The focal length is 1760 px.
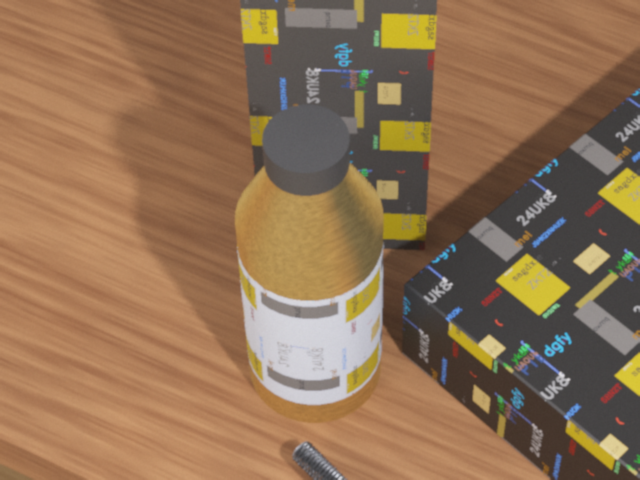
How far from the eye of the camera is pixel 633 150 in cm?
71.9

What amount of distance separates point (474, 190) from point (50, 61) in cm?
20.9

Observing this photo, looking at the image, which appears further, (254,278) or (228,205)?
(228,205)

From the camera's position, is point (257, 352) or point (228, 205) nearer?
point (257, 352)

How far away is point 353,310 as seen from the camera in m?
0.65

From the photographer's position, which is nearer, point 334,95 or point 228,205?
point 334,95

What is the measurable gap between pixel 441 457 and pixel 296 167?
0.531 ft

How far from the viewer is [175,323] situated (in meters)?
0.74

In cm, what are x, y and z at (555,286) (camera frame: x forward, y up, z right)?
(68.1, -1.8, 9.1)

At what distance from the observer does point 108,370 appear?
72.5 cm

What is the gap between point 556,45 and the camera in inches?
32.39

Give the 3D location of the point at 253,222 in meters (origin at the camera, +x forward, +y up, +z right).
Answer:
(0.625, 0.006, -0.024)

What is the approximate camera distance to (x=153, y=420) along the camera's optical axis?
2.333 feet

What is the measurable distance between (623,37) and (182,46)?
207 millimetres

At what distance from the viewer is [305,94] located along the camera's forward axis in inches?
26.60

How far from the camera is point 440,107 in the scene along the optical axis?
0.80m

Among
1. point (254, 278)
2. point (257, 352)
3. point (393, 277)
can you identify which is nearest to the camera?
point (254, 278)

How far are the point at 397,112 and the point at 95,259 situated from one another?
159 mm

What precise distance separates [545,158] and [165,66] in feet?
0.60

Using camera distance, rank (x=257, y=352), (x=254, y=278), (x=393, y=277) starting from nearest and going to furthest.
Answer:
(x=254, y=278)
(x=257, y=352)
(x=393, y=277)

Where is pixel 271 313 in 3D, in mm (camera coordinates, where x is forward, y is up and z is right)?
(650, -27, -18)

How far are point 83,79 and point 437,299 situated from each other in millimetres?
229

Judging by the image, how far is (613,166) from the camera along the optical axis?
0.71 meters
